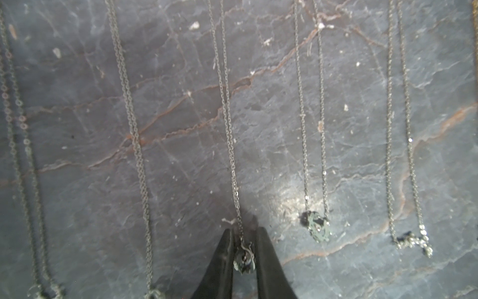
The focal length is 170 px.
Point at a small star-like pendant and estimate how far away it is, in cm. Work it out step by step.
Location: (317, 223)
Edge pixels: (317, 212), (320, 242)
Size in the image = √((320 - 317)² + (242 - 212)²) = 30 px
Real size ≈ 1.8 cm
Distance = focal length × real size / size in the image = 170 × 1.8 / 30 = 10.2 cm
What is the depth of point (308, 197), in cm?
10.1
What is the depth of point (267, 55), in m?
0.095
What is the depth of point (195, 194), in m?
0.094
